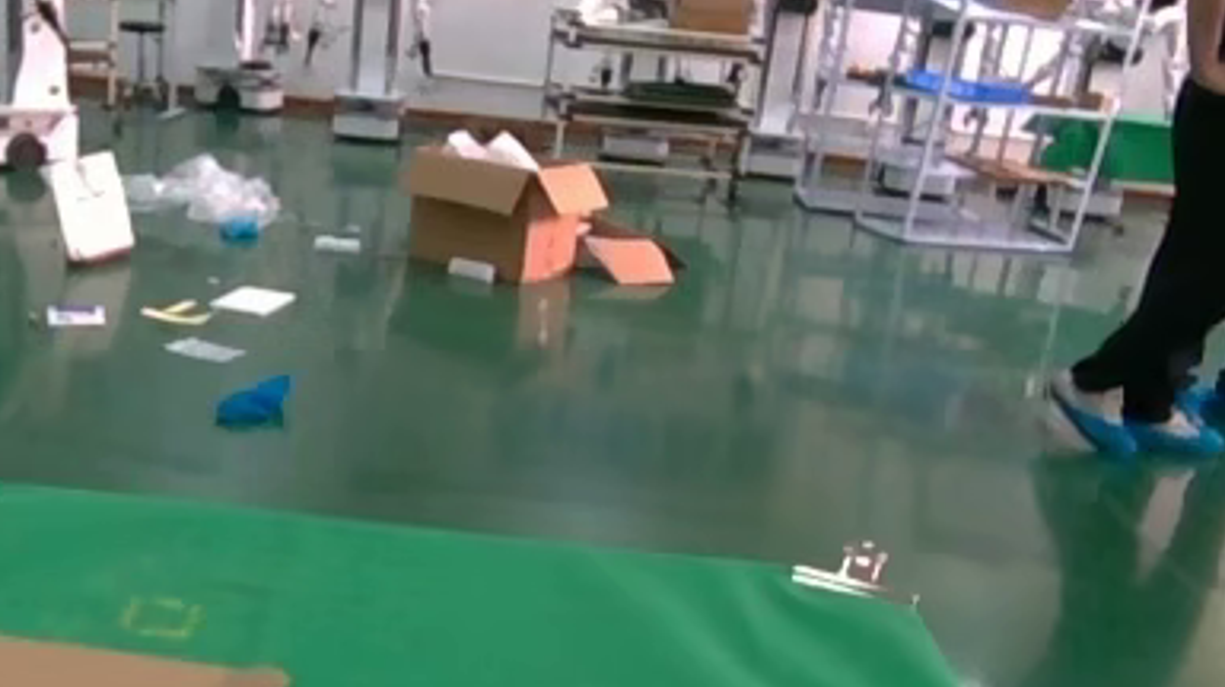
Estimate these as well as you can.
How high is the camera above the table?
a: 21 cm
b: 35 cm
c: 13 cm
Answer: b: 35 cm
